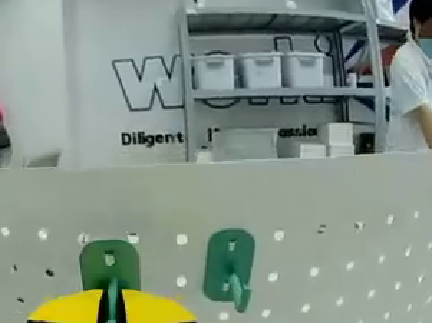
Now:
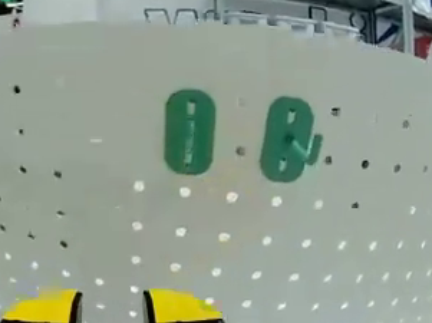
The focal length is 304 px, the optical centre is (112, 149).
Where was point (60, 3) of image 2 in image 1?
[29, 61]
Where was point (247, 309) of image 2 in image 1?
out of view
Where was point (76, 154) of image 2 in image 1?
[32, 286]
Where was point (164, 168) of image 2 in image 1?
hidden
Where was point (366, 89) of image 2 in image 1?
[313, 207]
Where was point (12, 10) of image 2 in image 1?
out of view
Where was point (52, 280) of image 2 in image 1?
out of view
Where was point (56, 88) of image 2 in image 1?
[5, 230]
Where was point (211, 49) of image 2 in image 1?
[145, 196]
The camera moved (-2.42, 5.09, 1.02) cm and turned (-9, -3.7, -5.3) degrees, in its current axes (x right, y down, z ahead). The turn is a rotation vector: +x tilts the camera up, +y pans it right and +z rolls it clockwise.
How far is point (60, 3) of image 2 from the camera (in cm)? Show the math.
Match in image 1: (29, 61)
Lens distortion: too large to triangulate
Estimated depth: about 233.6 cm
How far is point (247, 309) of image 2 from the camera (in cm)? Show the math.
Match in image 1: out of view, so can't triangulate
Estimated depth: about 16.9 cm
